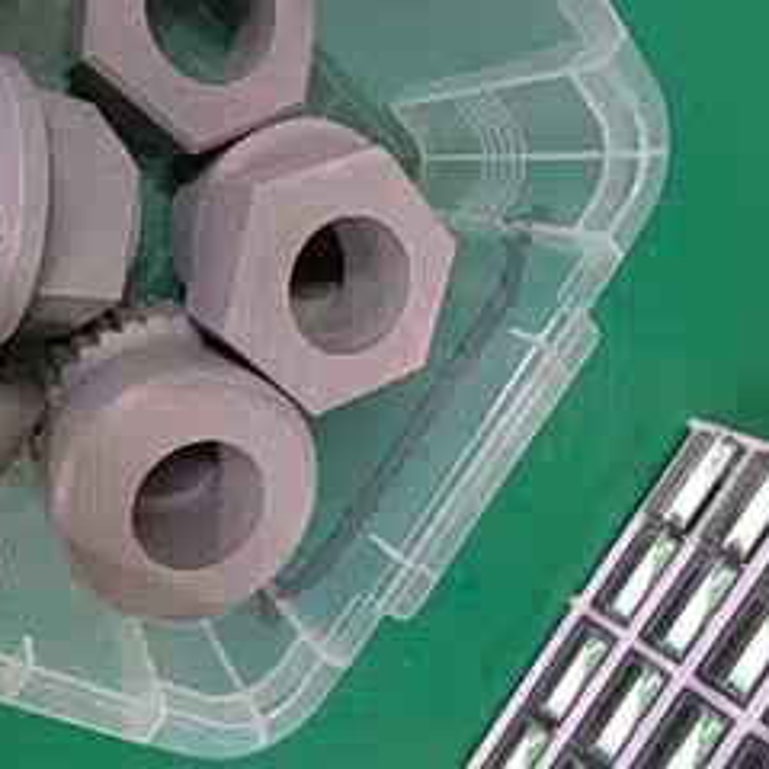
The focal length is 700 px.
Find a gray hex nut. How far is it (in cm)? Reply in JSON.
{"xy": [325, 261], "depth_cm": 29.9}
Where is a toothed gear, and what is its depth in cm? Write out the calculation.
Location: (139, 325)
Endpoints: (42, 368), (182, 314)
Span in the image = sqrt((182 - 42)^2 + (368 - 314)^2) = 150 px
True span ≈ 5.9 cm
Depth = focal length * true span / span in the image = 700 * 5.9 / 150 = 27.5 cm
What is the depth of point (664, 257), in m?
0.46
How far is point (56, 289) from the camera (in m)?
0.23
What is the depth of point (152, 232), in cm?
31.3
